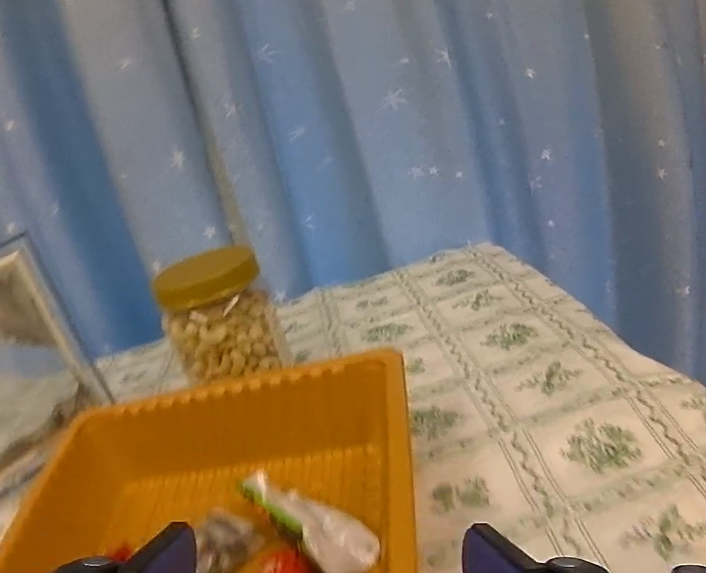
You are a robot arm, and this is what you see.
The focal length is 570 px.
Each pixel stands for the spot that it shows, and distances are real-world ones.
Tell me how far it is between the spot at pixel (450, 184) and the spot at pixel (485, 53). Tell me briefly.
That's roughly 0.210 m.

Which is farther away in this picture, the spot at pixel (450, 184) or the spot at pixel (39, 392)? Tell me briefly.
My answer is the spot at pixel (450, 184).

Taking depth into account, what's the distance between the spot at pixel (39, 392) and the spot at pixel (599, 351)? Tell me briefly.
roughly 0.517 m

